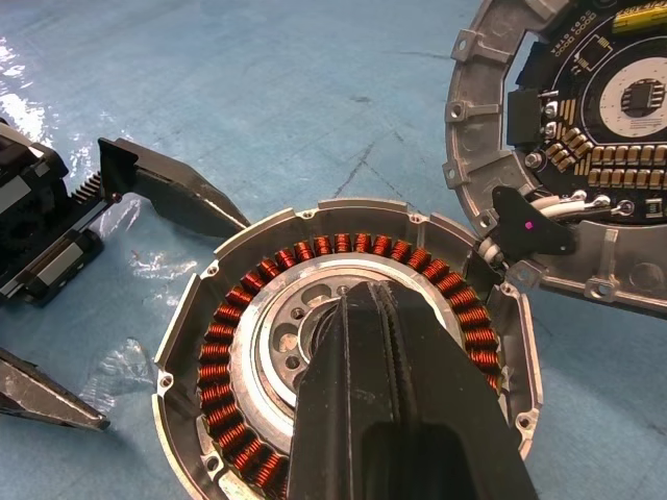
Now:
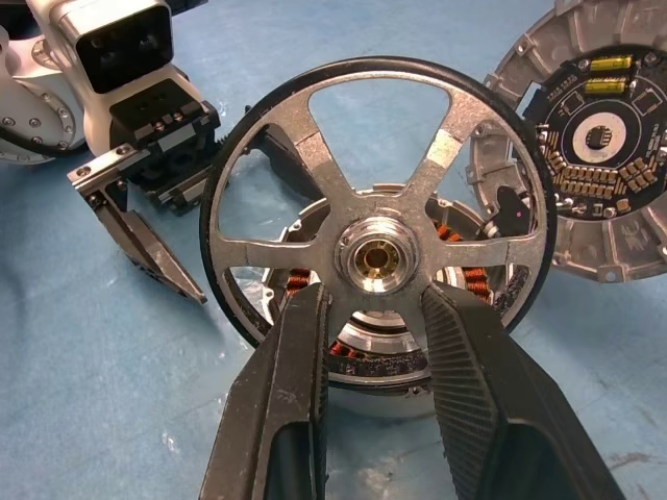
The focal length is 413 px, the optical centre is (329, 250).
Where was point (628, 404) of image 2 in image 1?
out of view
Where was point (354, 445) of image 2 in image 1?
out of view
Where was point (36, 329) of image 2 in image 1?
out of view
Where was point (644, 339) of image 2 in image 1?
out of view
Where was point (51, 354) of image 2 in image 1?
out of view
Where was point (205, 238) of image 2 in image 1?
moved
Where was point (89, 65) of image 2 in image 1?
out of view
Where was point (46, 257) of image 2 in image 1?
out of view
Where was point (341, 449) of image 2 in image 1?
out of view
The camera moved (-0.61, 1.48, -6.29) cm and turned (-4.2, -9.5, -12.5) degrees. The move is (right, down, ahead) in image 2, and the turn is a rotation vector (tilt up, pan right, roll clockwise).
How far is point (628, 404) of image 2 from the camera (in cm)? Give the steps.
Same point in image 1: out of view, so can't triangulate
Depth by eye ≈ 14.7 cm
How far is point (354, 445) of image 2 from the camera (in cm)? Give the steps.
Same point in image 1: out of view, so can't triangulate
Depth by eye ≈ 14.9 cm
